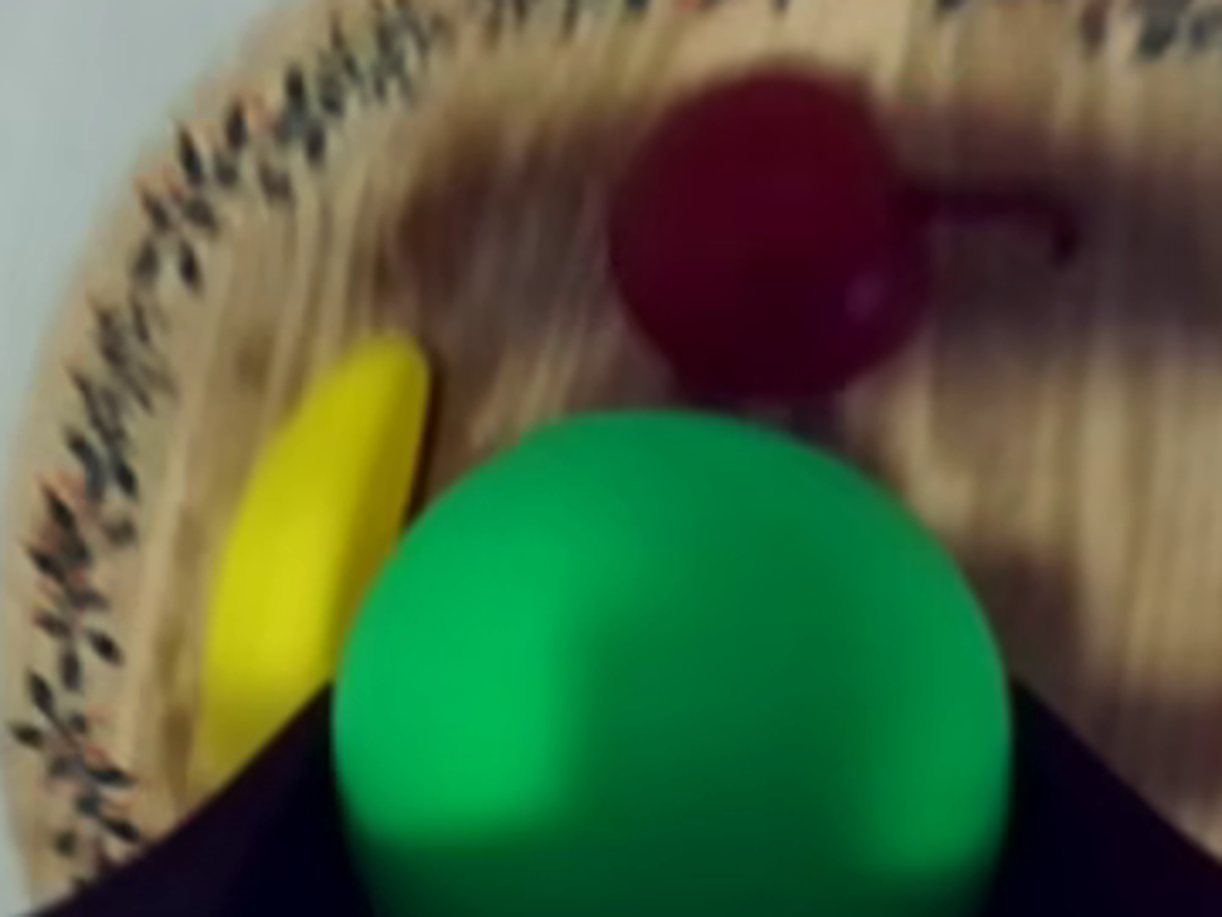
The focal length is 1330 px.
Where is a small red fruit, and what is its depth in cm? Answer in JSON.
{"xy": [768, 236], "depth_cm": 18.2}
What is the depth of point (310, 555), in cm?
20.5
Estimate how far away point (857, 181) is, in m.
0.181
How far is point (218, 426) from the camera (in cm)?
23.3
